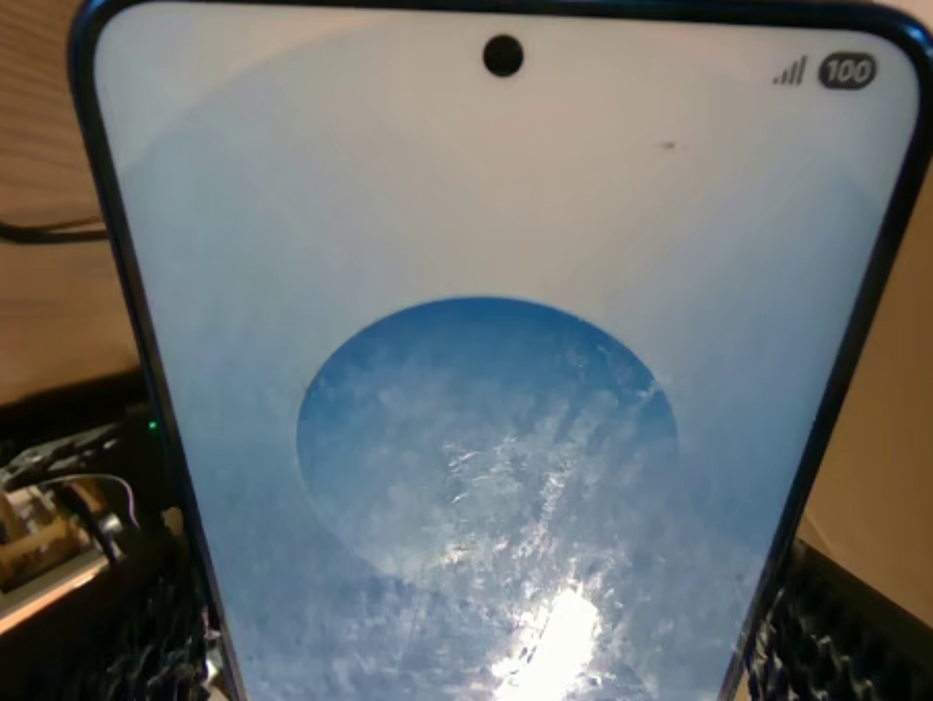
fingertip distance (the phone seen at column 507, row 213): 5.5 centimetres
